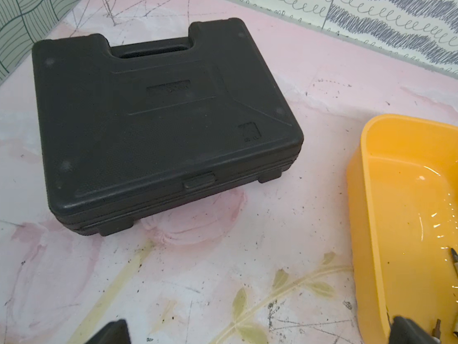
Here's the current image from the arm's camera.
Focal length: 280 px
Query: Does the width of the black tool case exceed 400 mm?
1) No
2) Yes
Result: 1)
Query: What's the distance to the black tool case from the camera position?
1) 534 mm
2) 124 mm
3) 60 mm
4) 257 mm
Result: 4)
